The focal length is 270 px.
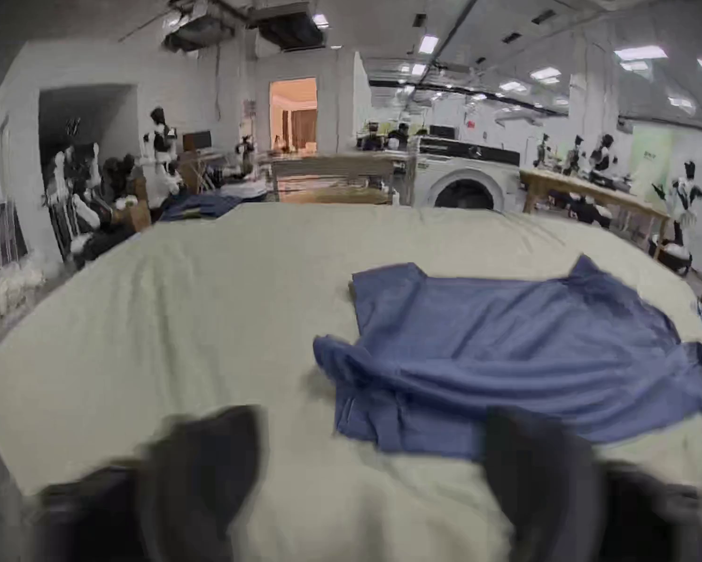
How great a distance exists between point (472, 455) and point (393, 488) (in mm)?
75

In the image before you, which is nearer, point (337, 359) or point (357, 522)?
point (357, 522)

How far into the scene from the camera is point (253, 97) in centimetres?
500.0

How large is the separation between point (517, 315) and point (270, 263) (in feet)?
1.477

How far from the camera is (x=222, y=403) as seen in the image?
0.785 ft

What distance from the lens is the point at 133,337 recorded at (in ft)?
1.026

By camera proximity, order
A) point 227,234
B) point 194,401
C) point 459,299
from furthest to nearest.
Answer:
1. point 227,234
2. point 459,299
3. point 194,401

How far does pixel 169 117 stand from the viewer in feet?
11.861

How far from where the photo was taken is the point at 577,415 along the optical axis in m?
0.195

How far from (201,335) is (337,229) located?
469 millimetres

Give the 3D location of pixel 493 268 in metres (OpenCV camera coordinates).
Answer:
(0.289, -0.026, 0.495)

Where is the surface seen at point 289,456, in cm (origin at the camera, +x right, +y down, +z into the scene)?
(-5.5, 15.0, 19.5)

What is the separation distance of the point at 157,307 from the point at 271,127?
6.674 meters

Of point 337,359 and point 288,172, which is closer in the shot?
point 337,359

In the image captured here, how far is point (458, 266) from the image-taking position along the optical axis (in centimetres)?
50.5

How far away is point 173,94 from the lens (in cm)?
350.9

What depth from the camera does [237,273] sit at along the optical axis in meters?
0.483

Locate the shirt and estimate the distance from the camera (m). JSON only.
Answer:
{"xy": [500, 353], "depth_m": 0.277}
